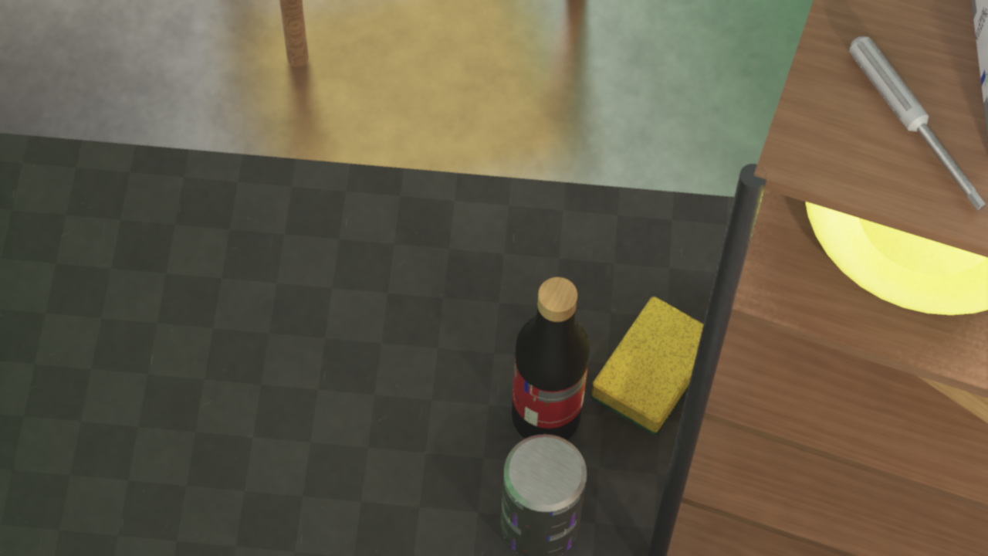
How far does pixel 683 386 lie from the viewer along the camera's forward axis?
180.1 cm

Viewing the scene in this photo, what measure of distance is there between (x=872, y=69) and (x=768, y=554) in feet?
2.18

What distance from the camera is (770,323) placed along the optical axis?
1.31 m

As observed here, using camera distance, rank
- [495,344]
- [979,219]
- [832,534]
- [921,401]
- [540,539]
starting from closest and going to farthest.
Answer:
1. [979,219]
2. [921,401]
3. [832,534]
4. [540,539]
5. [495,344]

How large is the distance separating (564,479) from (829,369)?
0.907ft

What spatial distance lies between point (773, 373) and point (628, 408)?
33.6 cm

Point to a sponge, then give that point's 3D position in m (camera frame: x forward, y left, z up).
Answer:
(650, 367), at (1.805, -0.135, -0.077)

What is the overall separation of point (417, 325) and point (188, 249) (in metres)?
0.22

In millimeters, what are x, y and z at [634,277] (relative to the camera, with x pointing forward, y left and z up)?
(1879, -126, 0)

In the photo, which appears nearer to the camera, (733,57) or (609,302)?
(609,302)

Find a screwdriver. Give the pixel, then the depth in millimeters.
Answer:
[907,107], 1172 millimeters

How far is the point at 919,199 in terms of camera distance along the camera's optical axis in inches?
45.74

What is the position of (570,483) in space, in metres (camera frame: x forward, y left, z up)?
(1.657, -0.061, -0.163)

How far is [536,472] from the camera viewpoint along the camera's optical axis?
1661 millimetres

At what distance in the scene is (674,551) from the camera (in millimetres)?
1750

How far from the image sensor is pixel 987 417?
144.8 cm

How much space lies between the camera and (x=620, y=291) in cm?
187.2

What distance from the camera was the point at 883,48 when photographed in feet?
3.96

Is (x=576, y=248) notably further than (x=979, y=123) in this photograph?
Yes
